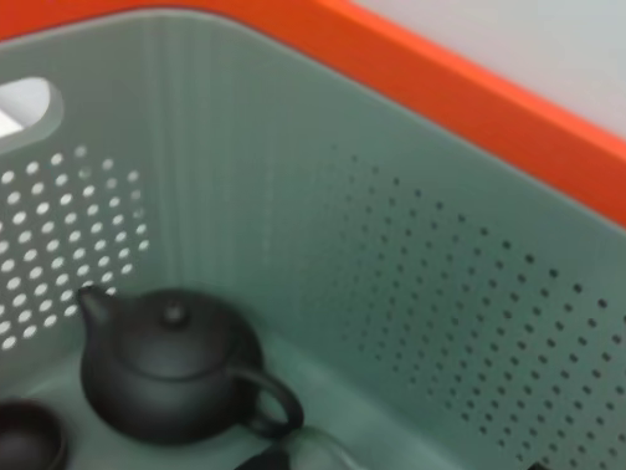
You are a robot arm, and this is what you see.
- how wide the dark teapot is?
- 0.079 m.
